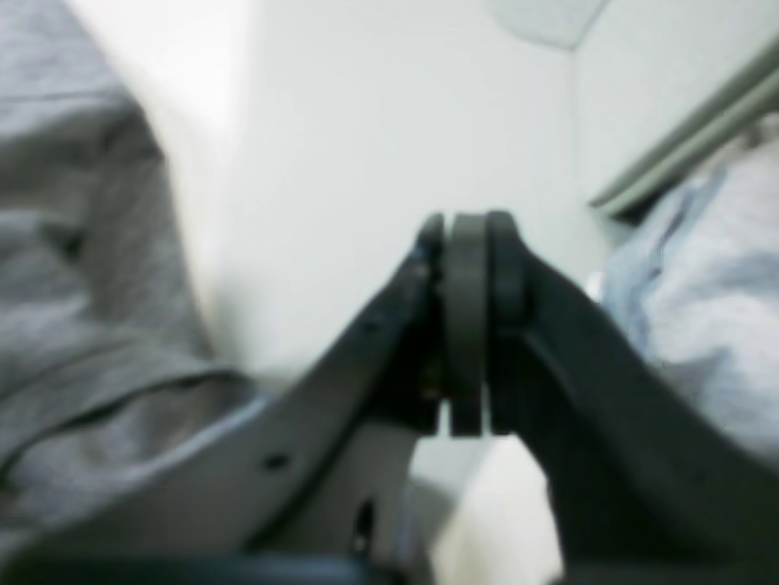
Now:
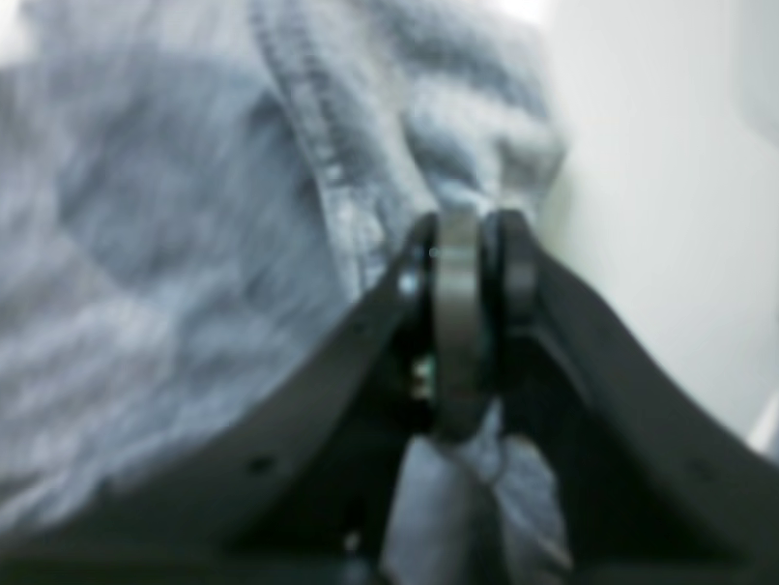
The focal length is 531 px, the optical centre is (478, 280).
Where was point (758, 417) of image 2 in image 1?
hidden
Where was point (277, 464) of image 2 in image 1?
on the gripper
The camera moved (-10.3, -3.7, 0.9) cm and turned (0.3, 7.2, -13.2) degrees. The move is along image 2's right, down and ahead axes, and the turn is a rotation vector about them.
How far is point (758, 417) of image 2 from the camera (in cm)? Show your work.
Match in image 1: hidden, so can't triangulate
Estimated depth ≈ 22.2 cm
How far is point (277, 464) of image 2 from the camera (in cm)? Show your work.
Match in image 1: it moves with the camera, so can't triangulate
Estimated depth ≈ 5.7 cm
